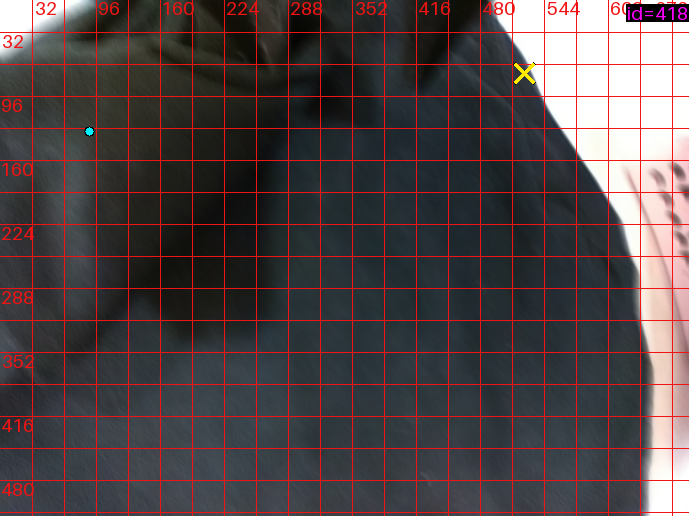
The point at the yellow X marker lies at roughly 16.0 cm from the camera.
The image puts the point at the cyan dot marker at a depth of 7.9 cm.
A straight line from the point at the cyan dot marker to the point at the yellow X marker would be 19.5 cm long.
